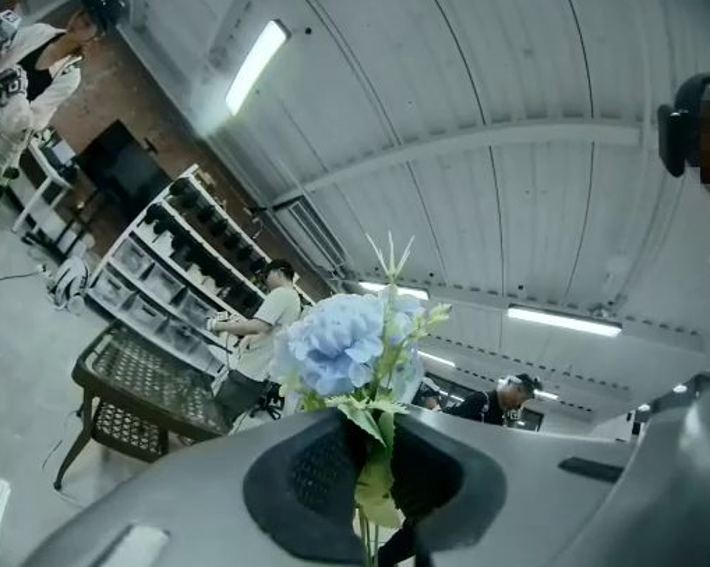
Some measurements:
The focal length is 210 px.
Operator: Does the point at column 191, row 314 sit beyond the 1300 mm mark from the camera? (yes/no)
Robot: yes
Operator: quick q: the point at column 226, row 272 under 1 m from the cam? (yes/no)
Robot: no
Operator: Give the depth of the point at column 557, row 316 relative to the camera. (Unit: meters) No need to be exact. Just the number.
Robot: 1.50
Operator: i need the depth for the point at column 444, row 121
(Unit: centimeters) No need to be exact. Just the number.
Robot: 131
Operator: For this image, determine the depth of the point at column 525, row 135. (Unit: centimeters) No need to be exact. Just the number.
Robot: 93
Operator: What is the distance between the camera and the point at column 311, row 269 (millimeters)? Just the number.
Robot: 4059
